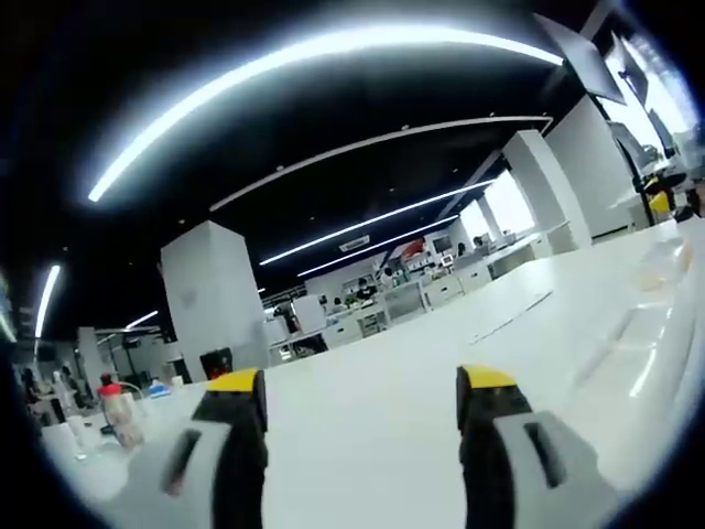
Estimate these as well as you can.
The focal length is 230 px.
The real-world distance between the surface at 164,316 and the surface at 365,311 is approximately 294 cm.
The estimated depth of the surface at 365,311 from the camera is 245 cm.
In this photo, of the surface at 193,137 and the surface at 176,244, the more distant one is the surface at 176,244.
